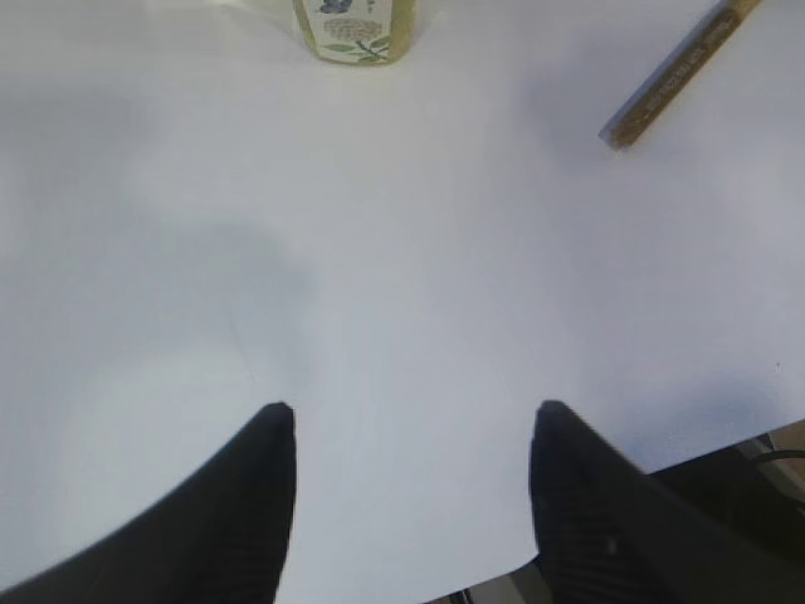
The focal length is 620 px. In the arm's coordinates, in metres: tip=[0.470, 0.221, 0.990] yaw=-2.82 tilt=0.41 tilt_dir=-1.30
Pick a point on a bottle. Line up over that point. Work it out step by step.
Bottle: at (356, 32)
Going straight down, the gripper lands at: (399, 358)
Offset right in the picture ≈ -0.021 m
Offset up in the picture ≈ 0.158 m
Picture right, in the arm's axes = (cos(yaw), sin(yaw)) = (cos(-2.82), sin(-2.82)) = (-0.949, -0.316)
Picture up, in the arm's axes = (-sin(yaw), cos(yaw)) = (0.316, -0.949)
Move = offset right × picture right + offset up × picture up = -0.021 × (-0.949, -0.316) + 0.158 × (0.316, -0.949) = (0.070, -0.143) m
Target = tip + move = (0.470, 0.221) + (0.070, -0.143) = (0.540, 0.078) m
Distance to move = √(0.070² + (-0.143)²) = 0.159 m
Lined up before the move (within 0.02 m)? 0.159 ≥ 0.02, so no
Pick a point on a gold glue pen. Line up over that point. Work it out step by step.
Gold glue pen: at (655, 95)
Going straight down, the gripper lands at: (399, 358)
Offset right in the picture ≈ 0.138 m
Offset up in the picture ≈ 0.144 m
Picture right, in the arm's axes = (cos(yaw), sin(yaw)) = (cos(-2.82), sin(-2.82)) = (-0.949, -0.316)
Picture up, in the arm's axes = (-sin(yaw), cos(yaw)) = (0.316, -0.949)
Move = offset right × picture right + offset up × picture up = 0.138 × (-0.949, -0.316) + 0.144 × (0.316, -0.949) = (-0.085, -0.180) m
Target = tip + move = (0.470, 0.221) + (-0.085, -0.180) = (0.385, 0.041) m
Distance to move = √((-0.085)² + (-0.180)²) = 0.199 m
Lined up before the move (within 0.02 m)? 0.199 ≥ 0.02, so no
